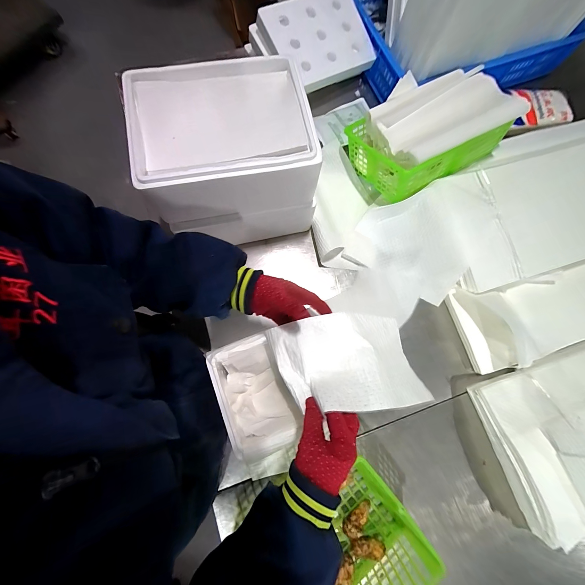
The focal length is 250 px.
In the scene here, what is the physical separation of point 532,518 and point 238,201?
2.747ft

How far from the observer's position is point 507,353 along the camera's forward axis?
55.3 cm

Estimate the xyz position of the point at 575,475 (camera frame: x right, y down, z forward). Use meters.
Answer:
(0.514, 0.332, 0.461)

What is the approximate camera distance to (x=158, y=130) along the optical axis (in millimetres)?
521

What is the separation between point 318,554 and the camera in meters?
0.25

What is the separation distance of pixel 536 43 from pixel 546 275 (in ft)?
2.01

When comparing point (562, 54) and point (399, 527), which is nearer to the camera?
point (399, 527)

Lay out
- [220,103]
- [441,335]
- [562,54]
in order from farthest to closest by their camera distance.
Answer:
1. [562,54]
2. [441,335]
3. [220,103]

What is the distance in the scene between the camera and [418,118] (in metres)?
0.55

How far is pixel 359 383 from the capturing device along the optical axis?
0.36 meters

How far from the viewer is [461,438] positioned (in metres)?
0.55

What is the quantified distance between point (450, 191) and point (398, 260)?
0.18 meters

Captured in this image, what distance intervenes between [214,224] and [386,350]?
1.304 feet

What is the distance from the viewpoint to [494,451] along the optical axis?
0.54 m

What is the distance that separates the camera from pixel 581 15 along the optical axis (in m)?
0.62

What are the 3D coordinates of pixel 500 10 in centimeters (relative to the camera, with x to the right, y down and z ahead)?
(43.9, -59.4, 53.5)

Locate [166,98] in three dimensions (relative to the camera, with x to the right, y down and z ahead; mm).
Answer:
(-229, -354, 462)

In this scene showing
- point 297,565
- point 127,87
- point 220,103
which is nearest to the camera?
point 297,565

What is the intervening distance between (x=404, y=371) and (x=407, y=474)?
0.957ft

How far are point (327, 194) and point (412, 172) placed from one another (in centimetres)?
22.4

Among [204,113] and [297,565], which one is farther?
[204,113]

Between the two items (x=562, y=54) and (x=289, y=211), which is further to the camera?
(x=562, y=54)

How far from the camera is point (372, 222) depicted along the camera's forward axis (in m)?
0.61
